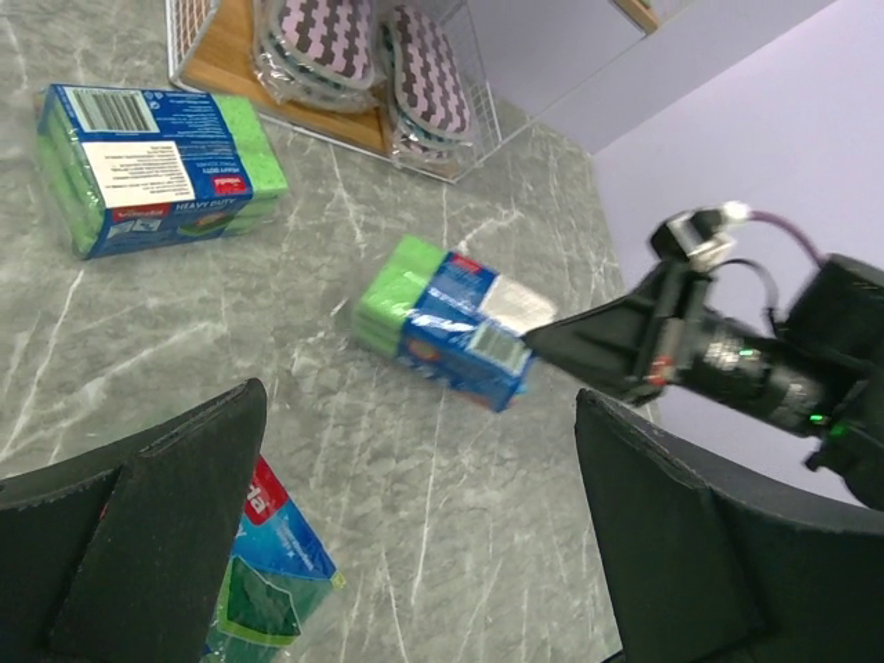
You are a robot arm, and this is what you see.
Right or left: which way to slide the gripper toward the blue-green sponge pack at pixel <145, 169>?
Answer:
left
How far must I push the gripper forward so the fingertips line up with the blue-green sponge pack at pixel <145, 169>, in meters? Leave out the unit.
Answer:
0.177
